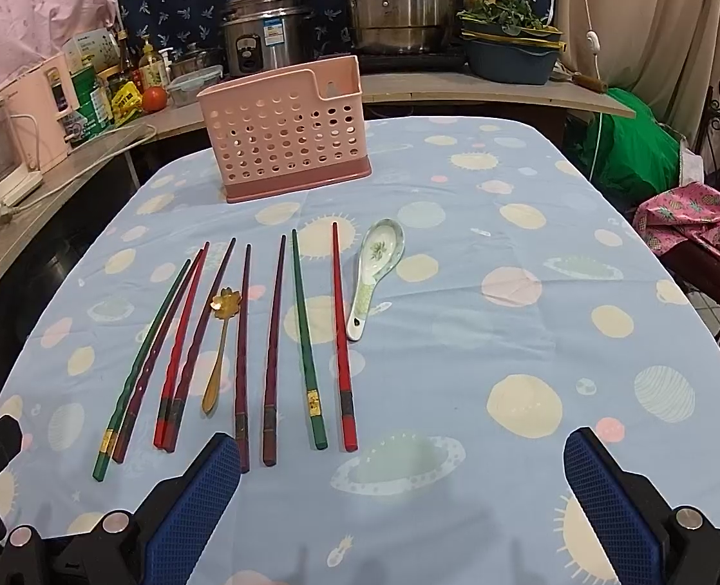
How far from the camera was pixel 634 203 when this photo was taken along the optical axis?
84.3cm

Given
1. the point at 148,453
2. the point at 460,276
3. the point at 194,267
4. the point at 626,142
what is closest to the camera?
the point at 148,453

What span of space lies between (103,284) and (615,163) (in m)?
1.045

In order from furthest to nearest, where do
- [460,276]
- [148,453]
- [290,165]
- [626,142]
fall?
1. [626,142]
2. [290,165]
3. [460,276]
4. [148,453]

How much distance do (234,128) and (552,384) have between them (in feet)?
1.340

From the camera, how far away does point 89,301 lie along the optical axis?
14.46 inches

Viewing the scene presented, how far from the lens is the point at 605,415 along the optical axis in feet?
0.666

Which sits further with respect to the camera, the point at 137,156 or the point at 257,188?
the point at 137,156

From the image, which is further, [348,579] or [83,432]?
[83,432]

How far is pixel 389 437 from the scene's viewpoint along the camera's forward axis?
21.9 cm

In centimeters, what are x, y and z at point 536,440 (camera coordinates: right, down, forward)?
(10.0, 8.4, 20.1)

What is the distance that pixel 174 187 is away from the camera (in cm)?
55.6

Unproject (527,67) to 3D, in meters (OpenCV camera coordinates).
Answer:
(0.342, -0.495, 0.709)

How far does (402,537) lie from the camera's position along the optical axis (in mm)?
174

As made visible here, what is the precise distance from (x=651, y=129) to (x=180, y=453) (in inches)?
45.85

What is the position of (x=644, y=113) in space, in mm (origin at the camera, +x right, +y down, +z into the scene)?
(766, -525, 821)

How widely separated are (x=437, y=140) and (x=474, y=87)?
0.275 metres

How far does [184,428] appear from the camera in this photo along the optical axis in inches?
9.39

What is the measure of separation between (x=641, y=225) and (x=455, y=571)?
3.099 feet

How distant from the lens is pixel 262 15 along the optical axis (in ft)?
2.666

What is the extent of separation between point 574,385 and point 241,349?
0.232 m

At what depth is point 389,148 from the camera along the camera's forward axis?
0.536 m

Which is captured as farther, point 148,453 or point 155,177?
point 155,177
